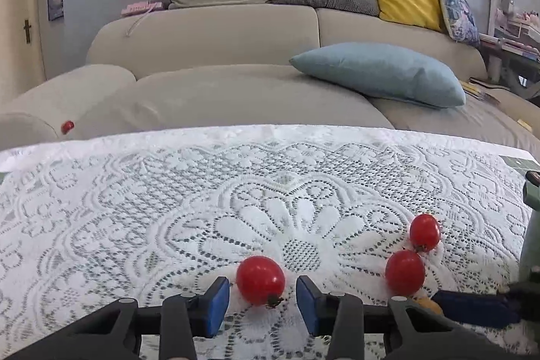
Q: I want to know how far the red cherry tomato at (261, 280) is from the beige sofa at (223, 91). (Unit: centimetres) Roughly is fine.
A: Around 52 cm.
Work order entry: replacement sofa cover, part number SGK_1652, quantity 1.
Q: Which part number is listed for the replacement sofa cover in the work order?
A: The part number listed for the replacement sofa cover is SGK_1652.
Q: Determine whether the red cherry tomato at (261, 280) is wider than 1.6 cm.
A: Yes.
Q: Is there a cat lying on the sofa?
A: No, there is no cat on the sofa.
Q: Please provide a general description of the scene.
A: The photo shows a table covered with a white lace cloth, on which several small, round red items resembling cherry tomatoes rest. The blue-tipped jaws of a gripper are visible in the foreground. Behind the table stands a beige sofa with cushions on it.
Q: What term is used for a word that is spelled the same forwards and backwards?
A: Such a word is called a palindrome.
